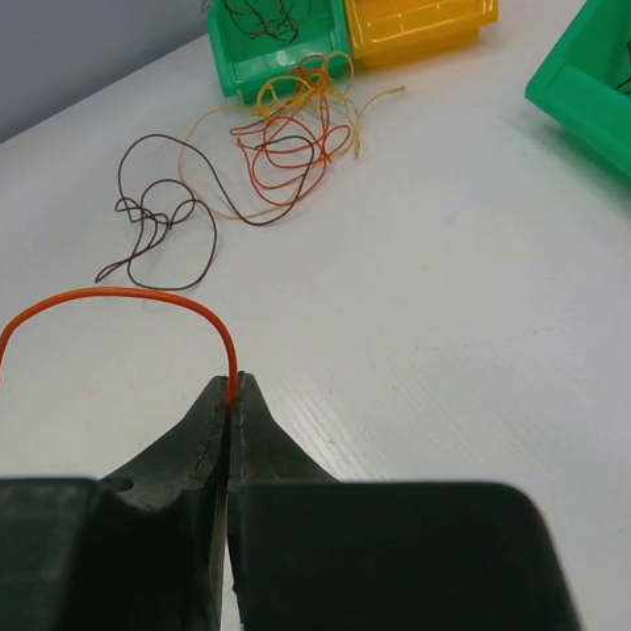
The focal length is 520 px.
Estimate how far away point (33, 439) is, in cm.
32.2
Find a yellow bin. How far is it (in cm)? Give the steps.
Location: (391, 32)
Edges: (350, 33), (477, 33)
Size in the image = 477 - 350 = 127 px
Real size ≈ 11.0 cm
Distance from the camera = focal length × real size / size in the image = 520 × 11.0 / 127 = 45.0 cm
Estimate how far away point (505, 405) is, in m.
0.249
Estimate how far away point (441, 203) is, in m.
0.346
